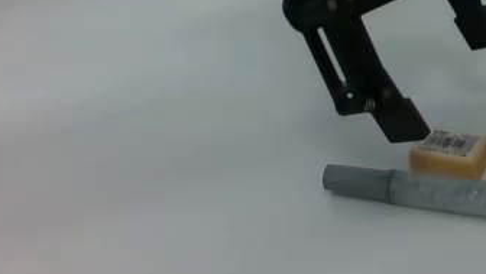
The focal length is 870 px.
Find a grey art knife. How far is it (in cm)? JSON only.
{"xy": [473, 194], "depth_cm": 36.5}
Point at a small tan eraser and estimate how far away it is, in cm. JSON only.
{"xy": [452, 151], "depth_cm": 38.9}
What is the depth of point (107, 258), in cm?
38.6
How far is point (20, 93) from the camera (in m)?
0.545
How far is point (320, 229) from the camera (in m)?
0.379
